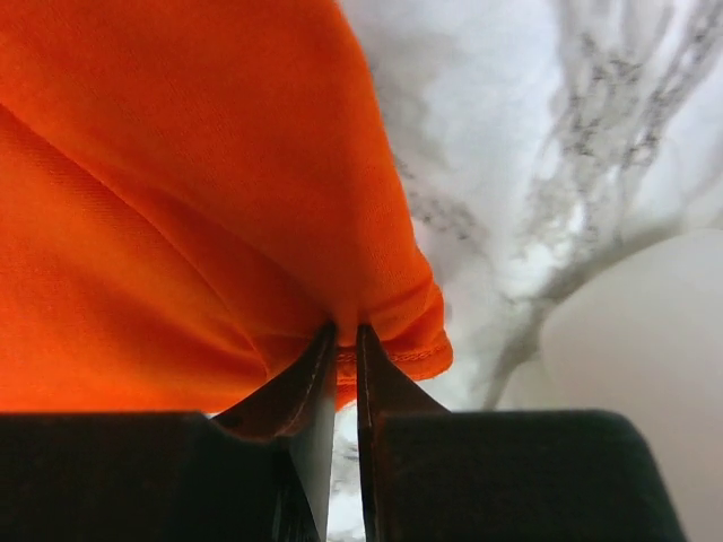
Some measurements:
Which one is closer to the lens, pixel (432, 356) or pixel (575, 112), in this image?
pixel (575, 112)
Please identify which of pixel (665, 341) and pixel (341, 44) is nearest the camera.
pixel (341, 44)
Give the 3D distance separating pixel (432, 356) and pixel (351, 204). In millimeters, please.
71 mm
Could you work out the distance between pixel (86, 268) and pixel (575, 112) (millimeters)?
131 mm
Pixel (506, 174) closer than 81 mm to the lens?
no
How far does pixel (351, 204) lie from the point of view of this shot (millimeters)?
112 mm
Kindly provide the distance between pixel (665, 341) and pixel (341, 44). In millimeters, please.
122 mm
